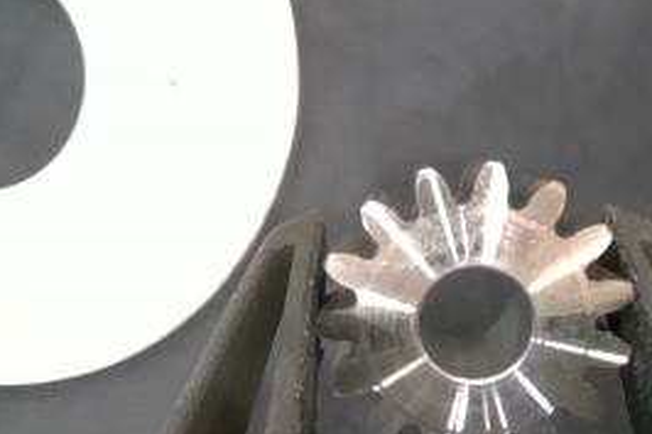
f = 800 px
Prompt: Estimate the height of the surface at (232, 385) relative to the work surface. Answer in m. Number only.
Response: 0.091

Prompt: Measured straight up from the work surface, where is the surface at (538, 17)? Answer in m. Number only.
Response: 0.000

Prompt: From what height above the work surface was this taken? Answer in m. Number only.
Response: 0.178

